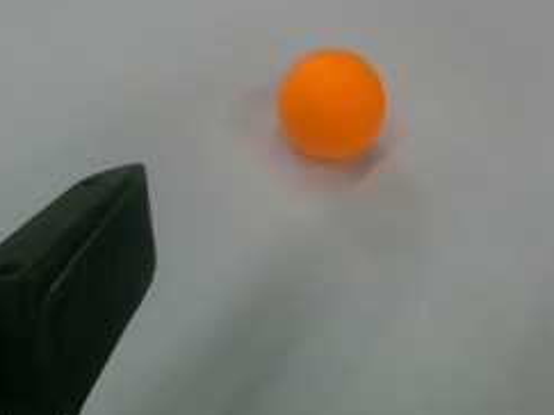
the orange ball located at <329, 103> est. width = 37 millimetres
